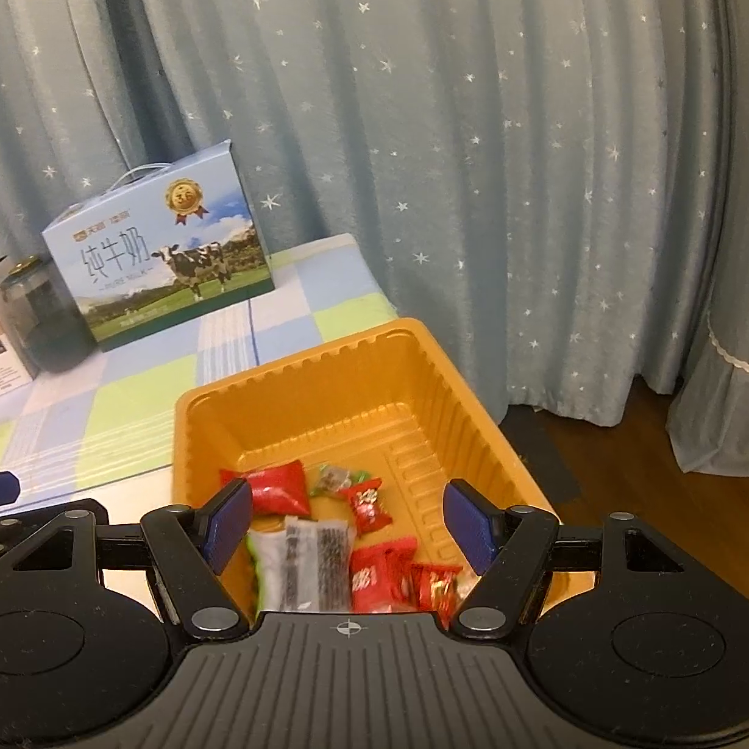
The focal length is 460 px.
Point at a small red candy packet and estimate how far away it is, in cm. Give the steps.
Position in the image: (371, 516)
Endpoints: (359, 483), (376, 530)
Span in pixels = sqrt((376 - 359)^2 + (530 - 483)^2) = 50 px
Actual span: about 3.5 cm
Depth = focal length * actual span / span in pixels = 460 * 3.5 / 50 = 32.2 cm
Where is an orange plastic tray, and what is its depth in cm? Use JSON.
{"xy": [378, 400], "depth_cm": 39.6}
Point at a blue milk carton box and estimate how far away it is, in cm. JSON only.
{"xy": [164, 249], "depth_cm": 54.2}
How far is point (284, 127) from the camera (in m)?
0.662
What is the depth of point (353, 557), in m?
0.284
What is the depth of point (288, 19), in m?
0.545
